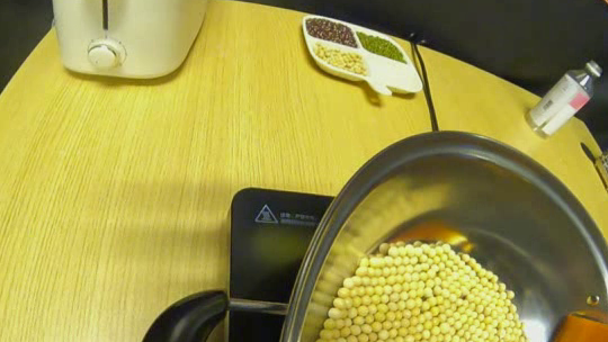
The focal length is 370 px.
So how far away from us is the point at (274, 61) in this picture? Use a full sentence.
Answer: Relative to the camera, the point at (274, 61) sits at a depth of 39.2cm.
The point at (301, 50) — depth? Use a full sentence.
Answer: The range from the camera to the point at (301, 50) is 42.7cm.
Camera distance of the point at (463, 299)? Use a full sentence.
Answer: The point at (463, 299) lies at roughly 20.2cm from the camera.
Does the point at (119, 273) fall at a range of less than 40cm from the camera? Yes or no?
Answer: yes
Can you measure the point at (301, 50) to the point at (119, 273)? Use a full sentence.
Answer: As the crow flies, the point at (301, 50) to the point at (119, 273) is 35.6cm.
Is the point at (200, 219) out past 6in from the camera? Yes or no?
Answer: yes
